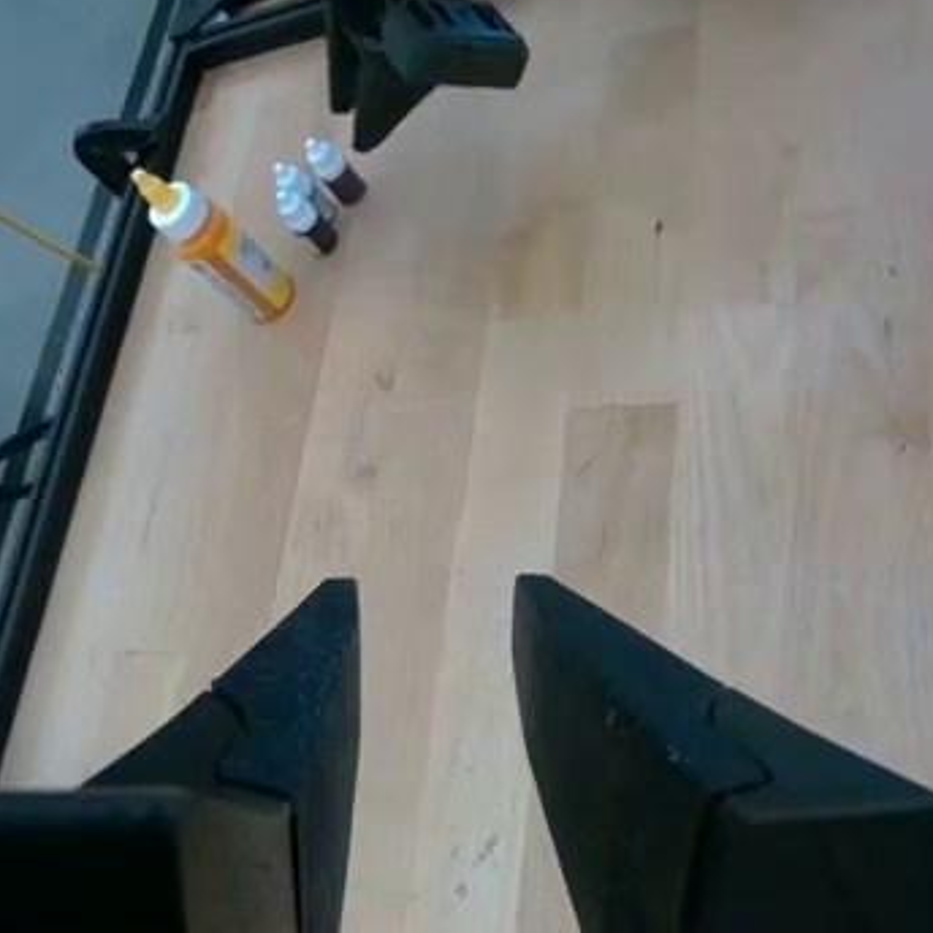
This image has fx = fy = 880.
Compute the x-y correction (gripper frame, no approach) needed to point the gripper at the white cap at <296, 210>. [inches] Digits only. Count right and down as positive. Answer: [-1.6, -0.6]
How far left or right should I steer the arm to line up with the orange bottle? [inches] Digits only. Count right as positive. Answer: -3.2
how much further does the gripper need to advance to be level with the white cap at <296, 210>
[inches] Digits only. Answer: 15.9
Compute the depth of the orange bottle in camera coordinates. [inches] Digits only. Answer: 18.2
